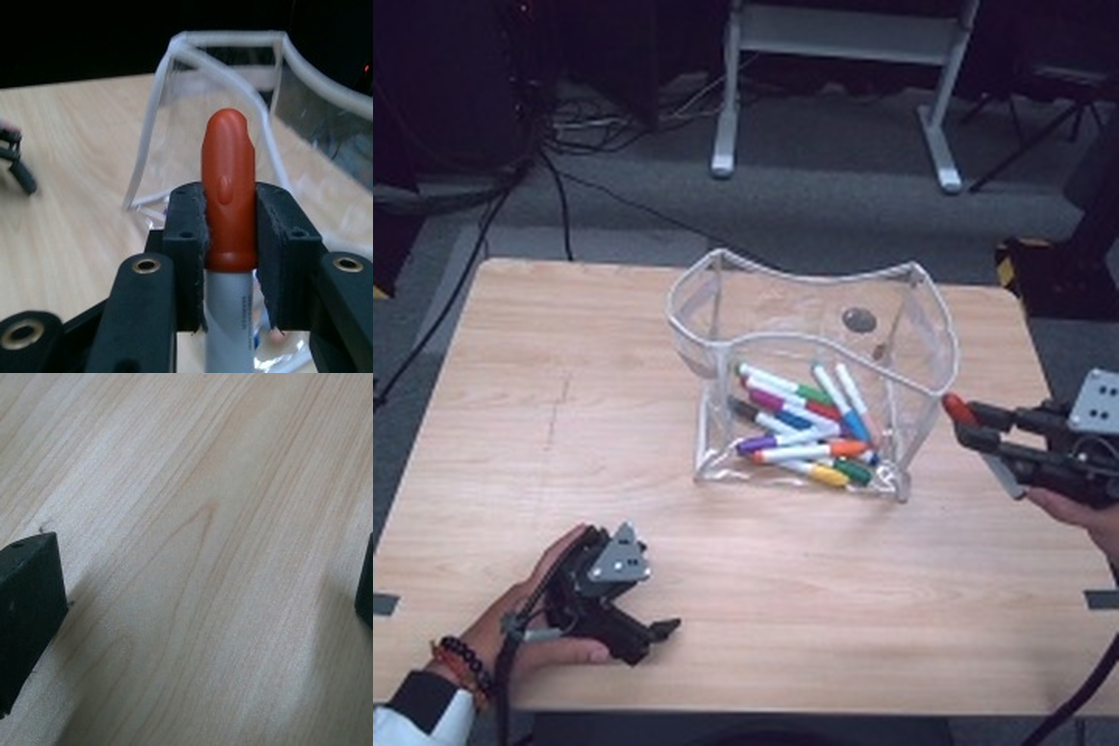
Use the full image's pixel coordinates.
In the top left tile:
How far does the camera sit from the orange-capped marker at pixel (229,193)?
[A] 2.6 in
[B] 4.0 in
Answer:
B
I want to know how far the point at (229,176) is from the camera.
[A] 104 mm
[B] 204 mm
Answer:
A
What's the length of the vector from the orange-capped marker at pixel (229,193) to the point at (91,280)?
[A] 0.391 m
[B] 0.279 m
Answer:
B
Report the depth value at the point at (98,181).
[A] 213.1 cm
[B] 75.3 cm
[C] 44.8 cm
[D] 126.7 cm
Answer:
C
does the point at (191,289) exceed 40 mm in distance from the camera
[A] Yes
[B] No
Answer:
A
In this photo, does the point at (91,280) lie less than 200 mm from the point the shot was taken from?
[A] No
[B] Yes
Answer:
A
